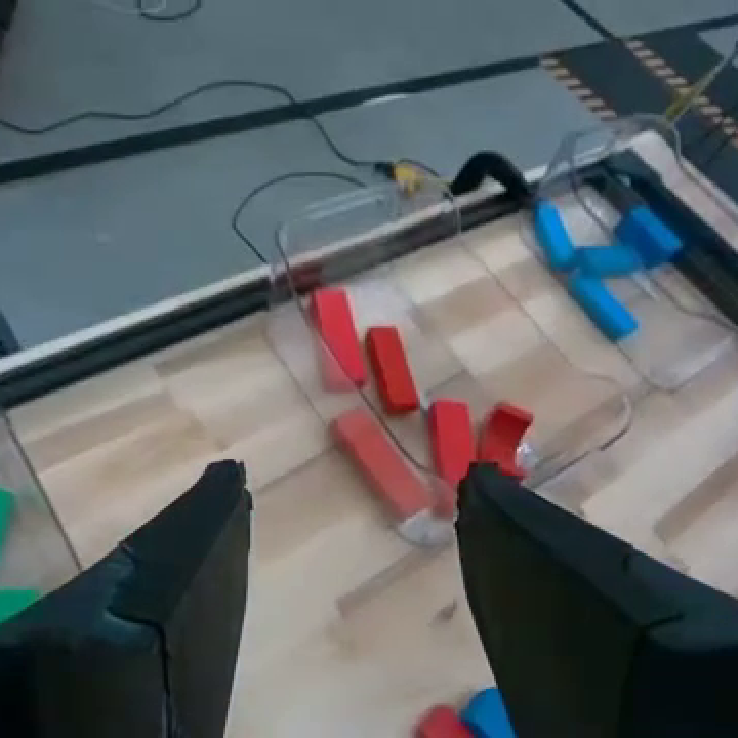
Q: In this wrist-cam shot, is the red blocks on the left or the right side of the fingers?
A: right
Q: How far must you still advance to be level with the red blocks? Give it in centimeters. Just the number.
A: 41.3
